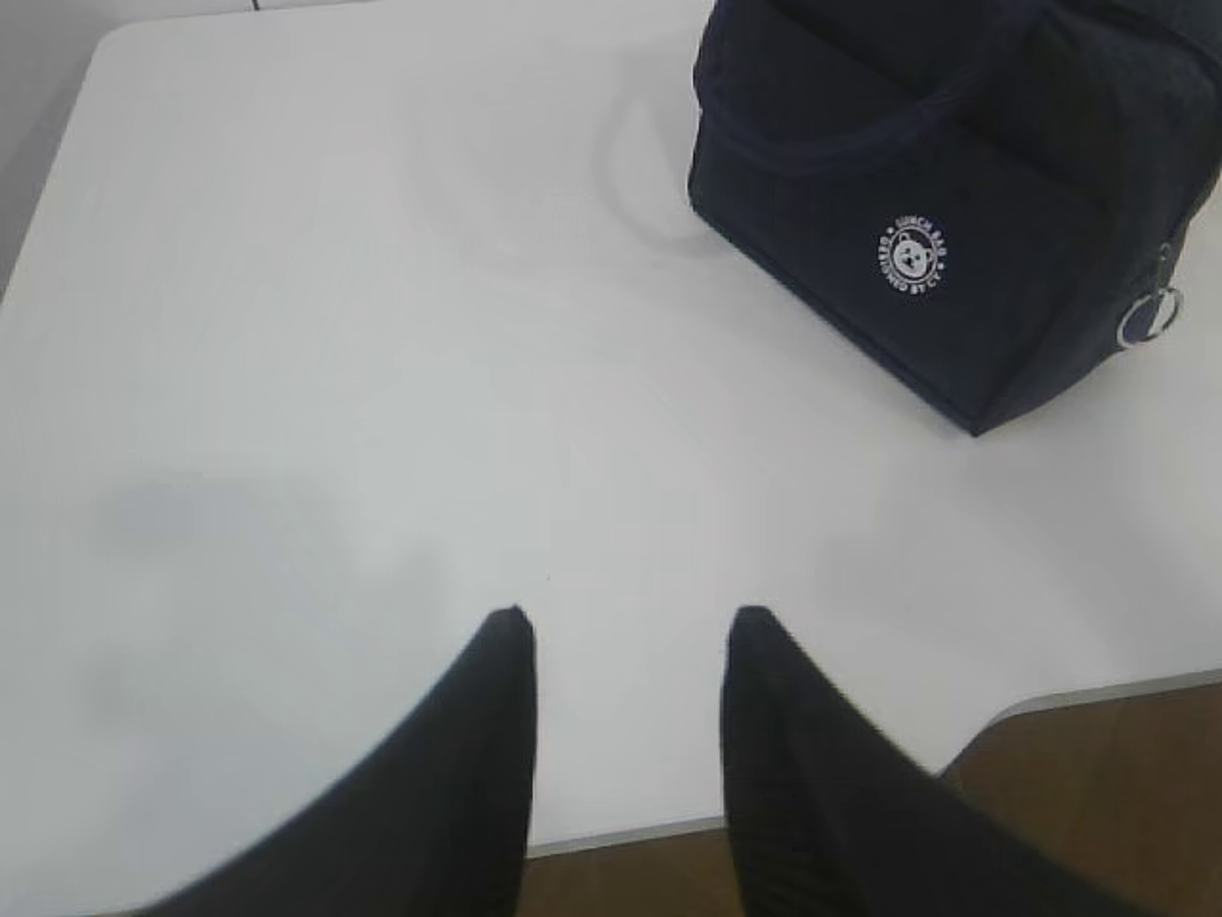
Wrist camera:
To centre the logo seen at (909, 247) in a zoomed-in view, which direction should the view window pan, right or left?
Right

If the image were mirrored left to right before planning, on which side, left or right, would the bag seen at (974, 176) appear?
Left

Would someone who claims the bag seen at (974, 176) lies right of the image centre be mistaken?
No

